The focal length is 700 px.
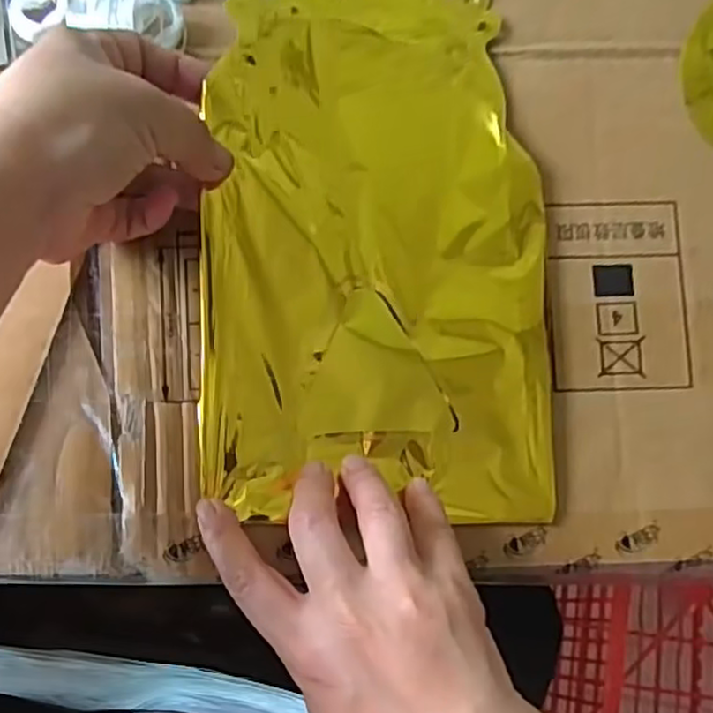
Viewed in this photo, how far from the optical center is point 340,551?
0.266 metres

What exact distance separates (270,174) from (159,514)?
157mm

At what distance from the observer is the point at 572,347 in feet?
1.215

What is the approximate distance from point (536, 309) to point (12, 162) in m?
0.237

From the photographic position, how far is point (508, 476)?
0.338 meters

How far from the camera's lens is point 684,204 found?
1.330 feet

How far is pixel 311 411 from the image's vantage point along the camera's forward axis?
1.065ft

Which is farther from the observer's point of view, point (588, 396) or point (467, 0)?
point (467, 0)

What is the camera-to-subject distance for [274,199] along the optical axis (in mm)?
333

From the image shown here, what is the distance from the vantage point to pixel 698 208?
406 mm

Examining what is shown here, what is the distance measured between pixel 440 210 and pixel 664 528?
0.178 metres

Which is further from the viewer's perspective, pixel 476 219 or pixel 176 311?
pixel 476 219

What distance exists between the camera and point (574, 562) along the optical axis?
34.1cm

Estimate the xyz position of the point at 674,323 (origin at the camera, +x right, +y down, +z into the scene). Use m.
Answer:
(0.141, -0.008, 0.386)

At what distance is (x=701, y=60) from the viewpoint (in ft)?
1.405

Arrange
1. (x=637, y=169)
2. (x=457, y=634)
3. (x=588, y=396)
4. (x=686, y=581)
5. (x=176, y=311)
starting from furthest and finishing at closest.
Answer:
(x=686, y=581)
(x=637, y=169)
(x=588, y=396)
(x=176, y=311)
(x=457, y=634)

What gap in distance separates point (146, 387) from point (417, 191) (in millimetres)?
155

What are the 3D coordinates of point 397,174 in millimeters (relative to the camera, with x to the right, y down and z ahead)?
(13, -78, 365)

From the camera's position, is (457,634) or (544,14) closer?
(457,634)

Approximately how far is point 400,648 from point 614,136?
275 mm

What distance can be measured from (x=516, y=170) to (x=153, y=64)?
0.564ft

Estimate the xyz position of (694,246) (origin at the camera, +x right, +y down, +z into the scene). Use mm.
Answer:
(150, -43, 399)

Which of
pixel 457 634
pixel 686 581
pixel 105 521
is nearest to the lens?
pixel 457 634
